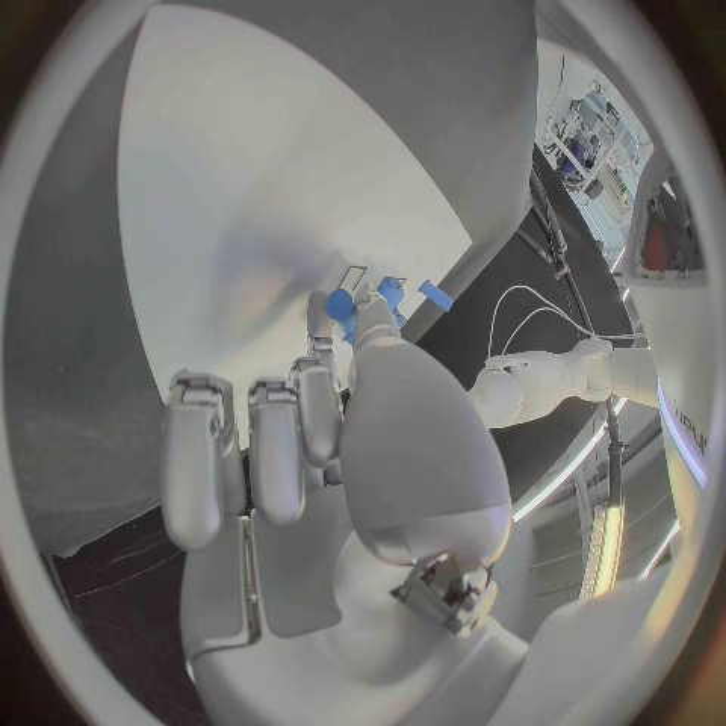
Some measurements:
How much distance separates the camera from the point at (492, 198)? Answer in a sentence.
The camera is 201 mm from the point at (492, 198).
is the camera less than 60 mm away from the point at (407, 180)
no
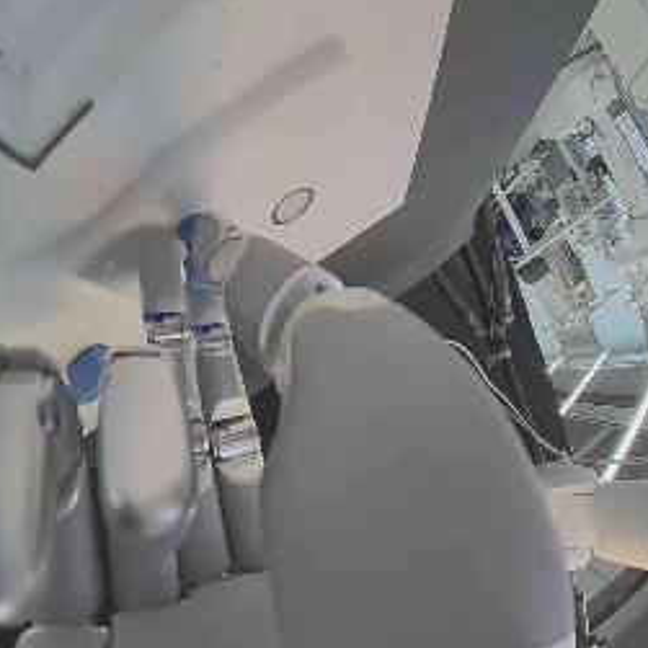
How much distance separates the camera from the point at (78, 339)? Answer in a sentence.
The camera is 135 mm from the point at (78, 339).
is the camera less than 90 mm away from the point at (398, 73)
no
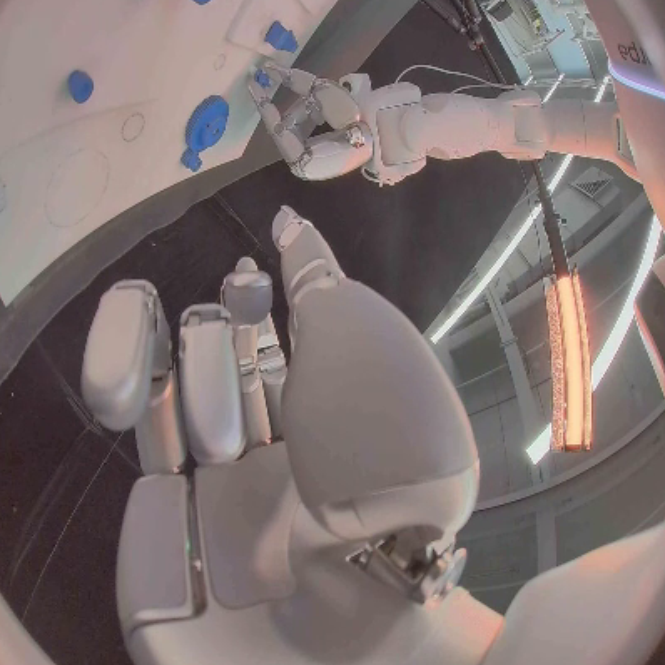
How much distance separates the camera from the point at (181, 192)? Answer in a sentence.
The camera is 264 mm from the point at (181, 192).
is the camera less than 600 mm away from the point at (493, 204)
no
